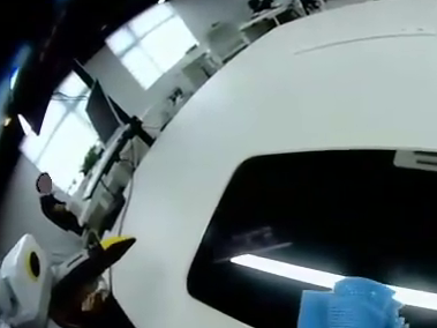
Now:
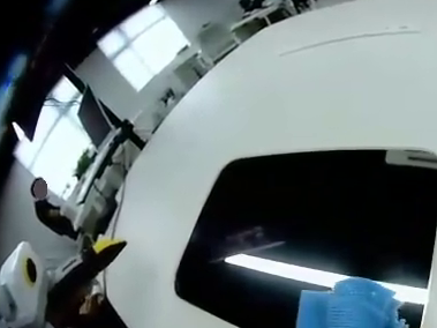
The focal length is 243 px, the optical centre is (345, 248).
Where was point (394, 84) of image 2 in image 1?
[406, 85]
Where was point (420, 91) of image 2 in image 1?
[432, 93]
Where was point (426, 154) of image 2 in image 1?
[436, 156]
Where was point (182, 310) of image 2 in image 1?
[193, 308]
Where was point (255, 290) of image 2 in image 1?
[266, 290]
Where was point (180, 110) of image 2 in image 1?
[189, 108]
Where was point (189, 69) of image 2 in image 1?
[198, 69]
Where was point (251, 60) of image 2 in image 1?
[261, 59]
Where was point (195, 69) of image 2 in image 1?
[203, 69]
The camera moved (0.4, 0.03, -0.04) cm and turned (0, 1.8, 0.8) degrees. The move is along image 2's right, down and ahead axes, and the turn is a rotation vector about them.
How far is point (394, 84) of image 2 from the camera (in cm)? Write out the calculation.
In image 1: (406, 85)
Lens distortion: too large to triangulate
Estimated depth ≈ 23.0 cm
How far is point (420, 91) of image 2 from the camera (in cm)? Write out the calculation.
In image 1: (432, 93)
Lens distortion: too large to triangulate
Estimated depth ≈ 21.3 cm
